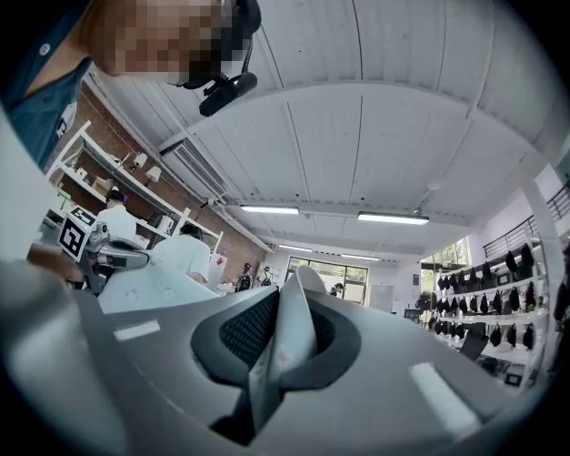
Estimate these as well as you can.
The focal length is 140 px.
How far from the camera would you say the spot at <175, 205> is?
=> 2.42m.
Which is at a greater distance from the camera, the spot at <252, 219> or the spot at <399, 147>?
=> The spot at <252, 219>.
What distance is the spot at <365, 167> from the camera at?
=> 1.60m.
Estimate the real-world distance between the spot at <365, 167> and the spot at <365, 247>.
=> 2.95m.
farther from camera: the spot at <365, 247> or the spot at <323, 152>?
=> The spot at <365, 247>.
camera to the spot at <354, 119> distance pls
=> 1.10m.
